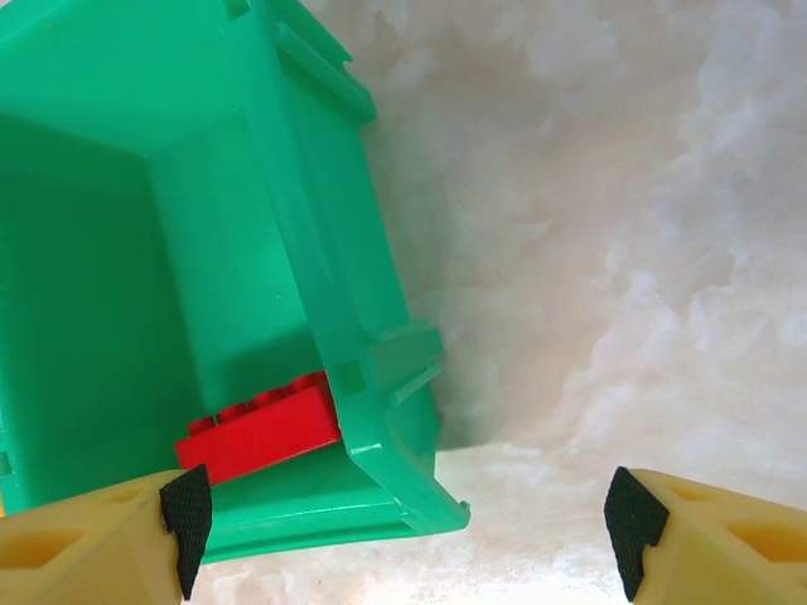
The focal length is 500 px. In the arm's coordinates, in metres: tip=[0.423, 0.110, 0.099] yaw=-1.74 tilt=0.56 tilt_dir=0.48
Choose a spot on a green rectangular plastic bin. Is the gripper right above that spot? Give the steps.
Green rectangular plastic bin: at (194, 252)
Where the gripper would land: (493, 404)
Gap right in the picture ≈ -0.126 m
Gap up in the picture ≈ 0.058 m
Picture right, in the arm's axes = (cos(yaw), sin(yaw)) = (cos(-1.74), sin(-1.74)) = (-0.168, -0.986)
Picture up, in the arm's axes = (-sin(yaw), cos(yaw)) = (0.986, -0.168)
Move = gap right * picture right + gap up * picture up = -0.126 * (-0.168, -0.986) + 0.058 * (0.986, -0.168) = (0.078, 0.114) m
New position = tip + move = (0.423, 0.110) + (0.078, 0.114) = (0.501, 0.224) m
Distance to move = sqrt(0.078^2 + 0.114^2) = 0.138 m
Lined up (within 0.02 m)? 0.138 >= 0.02, so no
